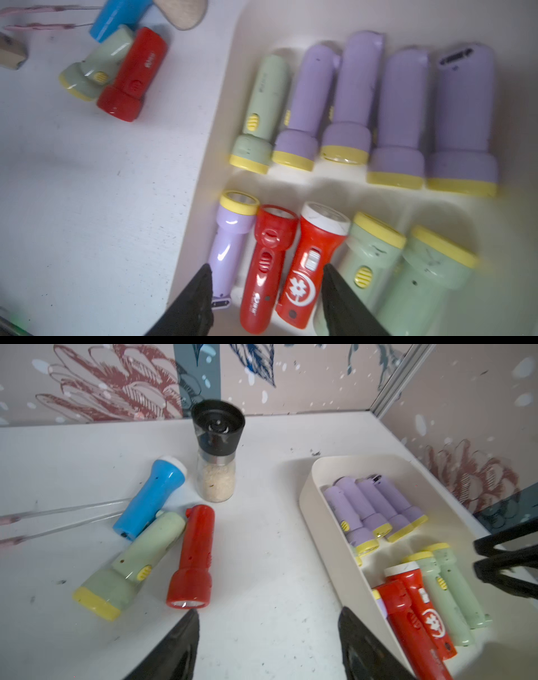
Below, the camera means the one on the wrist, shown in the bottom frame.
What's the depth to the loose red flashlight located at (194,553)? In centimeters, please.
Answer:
Around 22.4 cm.
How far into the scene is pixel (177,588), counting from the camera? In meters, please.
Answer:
It's about 0.198 m away.
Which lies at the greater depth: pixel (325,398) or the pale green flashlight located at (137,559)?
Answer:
Looks like pixel (325,398).
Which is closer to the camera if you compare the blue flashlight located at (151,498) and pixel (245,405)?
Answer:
The blue flashlight located at (151,498) is closer.
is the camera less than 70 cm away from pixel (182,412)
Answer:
yes
